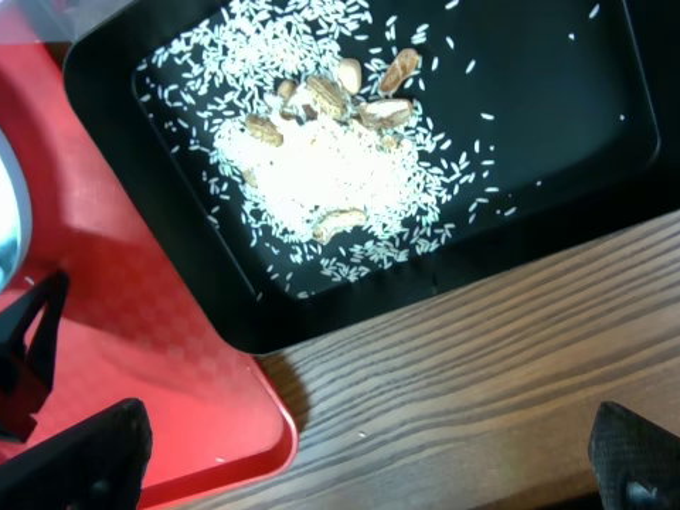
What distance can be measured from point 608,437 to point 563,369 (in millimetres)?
223

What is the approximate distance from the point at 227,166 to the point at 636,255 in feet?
0.789

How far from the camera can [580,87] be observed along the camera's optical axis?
0.219m

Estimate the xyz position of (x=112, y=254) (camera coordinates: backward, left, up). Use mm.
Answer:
(-315, 151, 0)

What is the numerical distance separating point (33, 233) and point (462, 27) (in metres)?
0.300

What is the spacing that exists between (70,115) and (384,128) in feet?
0.620

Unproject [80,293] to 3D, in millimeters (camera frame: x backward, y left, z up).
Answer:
(-333, 182, -27)

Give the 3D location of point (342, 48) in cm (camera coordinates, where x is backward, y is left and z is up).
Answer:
(-23.5, -0.2, 10.5)

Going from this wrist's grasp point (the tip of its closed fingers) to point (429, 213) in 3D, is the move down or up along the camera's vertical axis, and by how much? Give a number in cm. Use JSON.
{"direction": "up", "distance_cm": 5.8}

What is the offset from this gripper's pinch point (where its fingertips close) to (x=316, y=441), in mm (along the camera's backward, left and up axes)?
(-254, 23, -106)

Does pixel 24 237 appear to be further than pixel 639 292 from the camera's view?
Yes

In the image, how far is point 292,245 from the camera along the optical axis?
28.5 centimetres

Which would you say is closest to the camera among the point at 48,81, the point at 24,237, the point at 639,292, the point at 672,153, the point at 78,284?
the point at 672,153

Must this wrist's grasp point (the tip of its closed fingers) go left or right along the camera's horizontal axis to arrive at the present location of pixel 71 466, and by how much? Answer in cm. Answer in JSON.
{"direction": "left", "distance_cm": 4.7}

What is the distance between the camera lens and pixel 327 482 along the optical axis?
0.362 m

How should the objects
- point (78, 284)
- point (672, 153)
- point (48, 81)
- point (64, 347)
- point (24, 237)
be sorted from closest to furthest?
1. point (672, 153)
2. point (48, 81)
3. point (24, 237)
4. point (78, 284)
5. point (64, 347)

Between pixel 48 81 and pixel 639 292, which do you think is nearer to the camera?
pixel 639 292

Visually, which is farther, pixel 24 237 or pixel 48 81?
pixel 24 237

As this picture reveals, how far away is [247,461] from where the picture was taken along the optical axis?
14.28 inches

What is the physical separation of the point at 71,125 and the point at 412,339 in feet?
0.812

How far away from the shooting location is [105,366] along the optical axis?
1.166 ft

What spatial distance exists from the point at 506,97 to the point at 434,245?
89mm

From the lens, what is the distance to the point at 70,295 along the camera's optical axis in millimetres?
336

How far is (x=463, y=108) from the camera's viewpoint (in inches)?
9.21

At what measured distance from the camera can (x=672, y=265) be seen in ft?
0.808

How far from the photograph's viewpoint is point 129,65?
25.8 cm

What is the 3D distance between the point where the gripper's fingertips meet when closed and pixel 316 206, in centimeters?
18.6
